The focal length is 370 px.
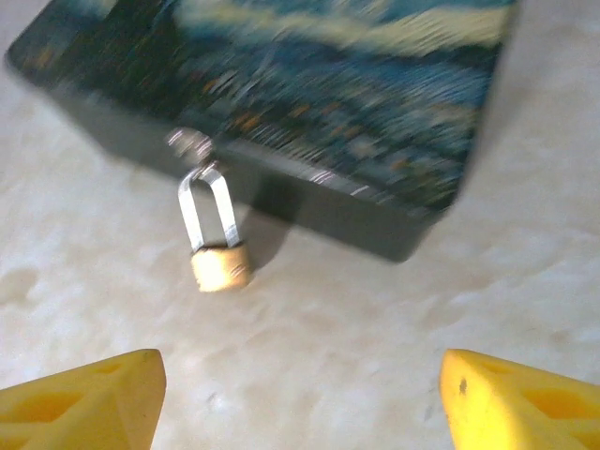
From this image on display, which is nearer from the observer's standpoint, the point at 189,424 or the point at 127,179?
the point at 189,424

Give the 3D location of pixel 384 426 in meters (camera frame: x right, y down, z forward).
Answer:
(0.045, 0.105, 0.194)

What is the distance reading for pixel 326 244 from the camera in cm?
23.3

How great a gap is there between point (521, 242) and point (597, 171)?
75mm

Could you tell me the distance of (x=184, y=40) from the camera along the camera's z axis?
0.620 ft

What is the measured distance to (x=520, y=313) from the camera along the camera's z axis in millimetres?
209

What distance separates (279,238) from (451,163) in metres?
0.12

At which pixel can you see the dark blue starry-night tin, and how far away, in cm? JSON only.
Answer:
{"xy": [310, 103], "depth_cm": 16.8}

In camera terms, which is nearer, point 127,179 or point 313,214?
point 313,214

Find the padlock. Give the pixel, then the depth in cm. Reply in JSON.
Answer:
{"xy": [221, 265], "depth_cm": 21.1}

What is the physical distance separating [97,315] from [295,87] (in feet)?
0.60

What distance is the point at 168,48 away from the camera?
0.616ft

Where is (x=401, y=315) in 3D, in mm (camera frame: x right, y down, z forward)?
(59, 50, 214)

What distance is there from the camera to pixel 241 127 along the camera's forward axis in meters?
0.17

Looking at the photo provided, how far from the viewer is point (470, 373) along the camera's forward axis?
0.08m

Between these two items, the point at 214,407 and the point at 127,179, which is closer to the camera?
the point at 214,407

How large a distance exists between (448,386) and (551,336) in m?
0.15

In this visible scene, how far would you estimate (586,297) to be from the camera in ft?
0.69

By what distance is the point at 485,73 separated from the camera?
166mm
